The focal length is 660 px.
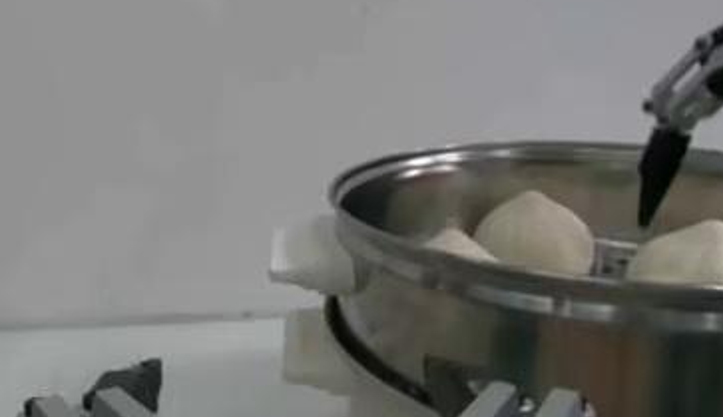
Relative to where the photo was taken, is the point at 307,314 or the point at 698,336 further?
the point at 307,314

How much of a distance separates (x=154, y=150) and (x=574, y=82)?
441 millimetres

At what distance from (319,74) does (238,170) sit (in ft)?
0.425

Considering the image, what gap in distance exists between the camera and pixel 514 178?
50.2 centimetres

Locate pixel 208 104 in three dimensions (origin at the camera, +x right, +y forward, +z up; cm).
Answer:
(-15.8, 65.6, 10.6)

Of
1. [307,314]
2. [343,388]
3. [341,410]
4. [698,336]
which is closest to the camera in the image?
[698,336]

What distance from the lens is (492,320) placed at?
0.268 m

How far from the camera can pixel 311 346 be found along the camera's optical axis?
0.378 metres

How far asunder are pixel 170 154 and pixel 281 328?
0.719 feet

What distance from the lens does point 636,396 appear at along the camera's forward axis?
0.258 metres

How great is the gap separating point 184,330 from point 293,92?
0.277 metres

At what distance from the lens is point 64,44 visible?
61.4cm

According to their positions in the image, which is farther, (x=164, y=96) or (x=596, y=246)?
(x=164, y=96)

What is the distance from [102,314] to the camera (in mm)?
694

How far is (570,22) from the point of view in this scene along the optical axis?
27.46 inches

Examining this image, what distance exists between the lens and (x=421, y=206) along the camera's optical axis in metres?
0.479

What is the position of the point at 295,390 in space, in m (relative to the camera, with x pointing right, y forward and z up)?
(-0.061, 0.585, -0.163)

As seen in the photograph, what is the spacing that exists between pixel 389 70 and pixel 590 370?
469mm

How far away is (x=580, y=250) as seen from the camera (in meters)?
0.440

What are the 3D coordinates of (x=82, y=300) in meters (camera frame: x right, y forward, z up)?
(-0.309, 0.686, -0.101)

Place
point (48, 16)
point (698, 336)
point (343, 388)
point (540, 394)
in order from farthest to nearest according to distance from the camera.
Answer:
point (48, 16)
point (343, 388)
point (540, 394)
point (698, 336)

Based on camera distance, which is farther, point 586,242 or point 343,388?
point 586,242

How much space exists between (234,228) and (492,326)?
468mm
